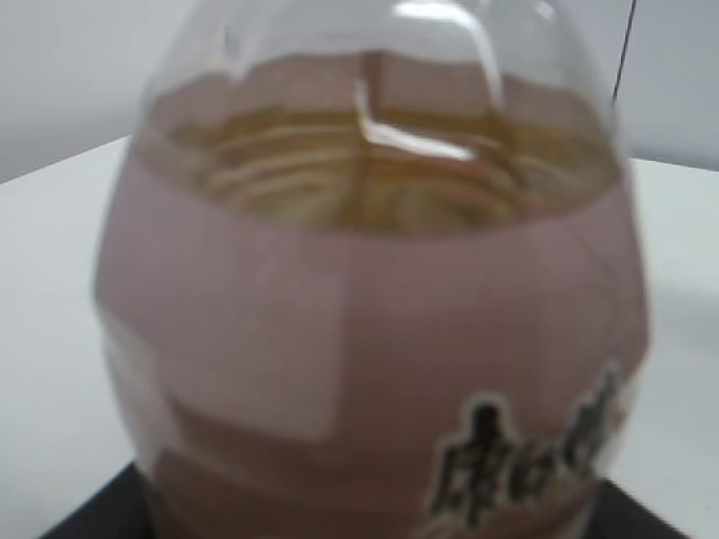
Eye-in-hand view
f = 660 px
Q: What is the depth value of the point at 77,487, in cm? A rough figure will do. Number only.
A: 22
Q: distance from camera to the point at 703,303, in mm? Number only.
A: 348
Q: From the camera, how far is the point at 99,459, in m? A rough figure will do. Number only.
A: 0.24
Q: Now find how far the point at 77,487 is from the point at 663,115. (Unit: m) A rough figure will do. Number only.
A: 0.50
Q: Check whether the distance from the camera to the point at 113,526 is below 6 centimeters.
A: No
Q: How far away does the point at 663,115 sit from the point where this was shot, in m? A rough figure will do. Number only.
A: 0.54
